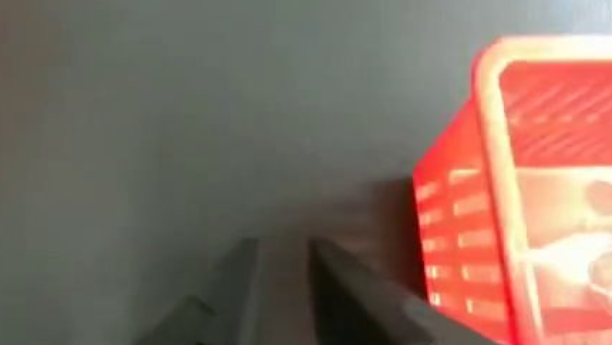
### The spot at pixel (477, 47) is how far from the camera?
Approx. 15.6cm.

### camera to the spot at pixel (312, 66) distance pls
Approx. 14.1cm.

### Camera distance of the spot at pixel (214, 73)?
Approx. 13.3cm.

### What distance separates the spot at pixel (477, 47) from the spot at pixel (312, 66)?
Approx. 5.5cm.

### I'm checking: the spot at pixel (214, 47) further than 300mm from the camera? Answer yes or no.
No.

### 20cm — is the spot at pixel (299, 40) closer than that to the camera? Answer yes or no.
Yes.

